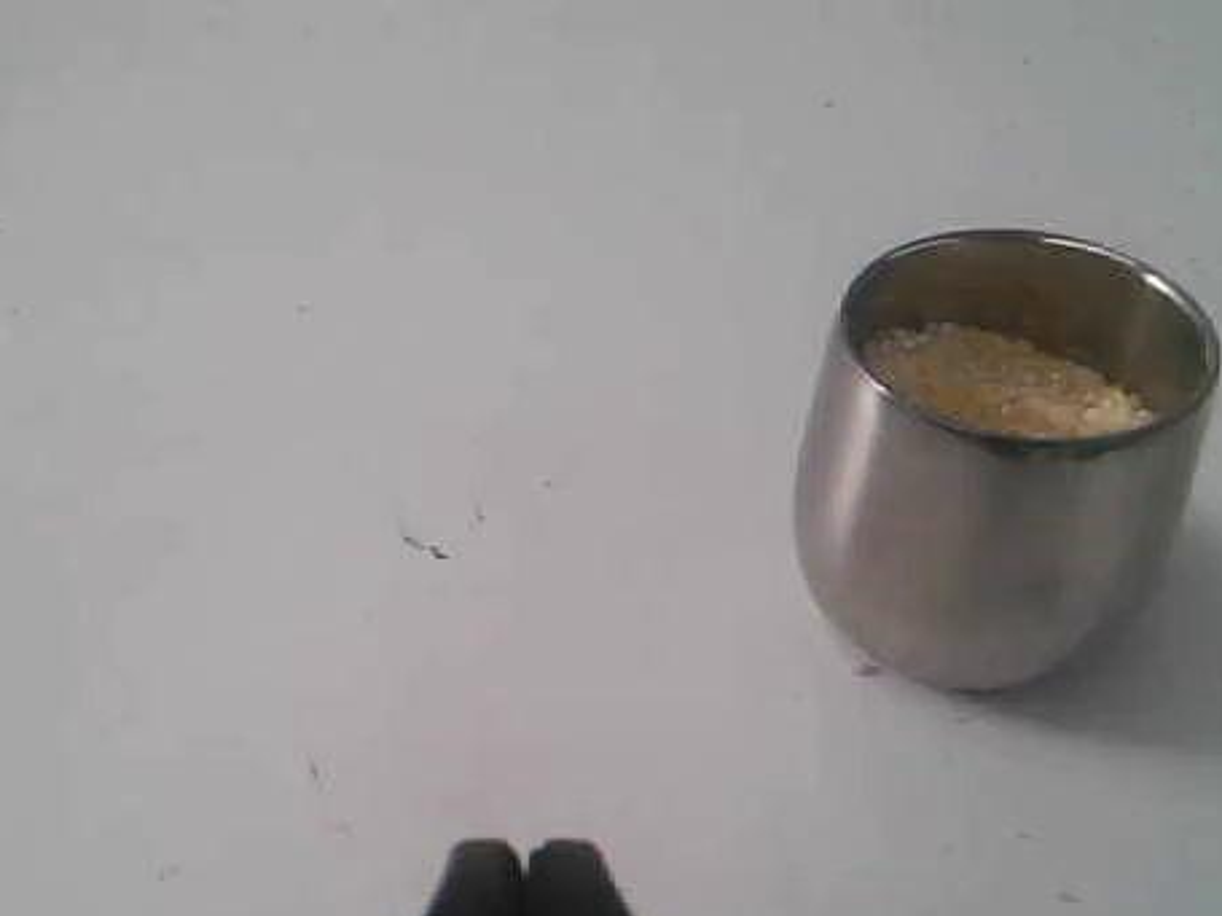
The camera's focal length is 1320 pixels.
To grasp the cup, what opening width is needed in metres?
0.068 meters.
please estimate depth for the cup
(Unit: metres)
0.222 meters.
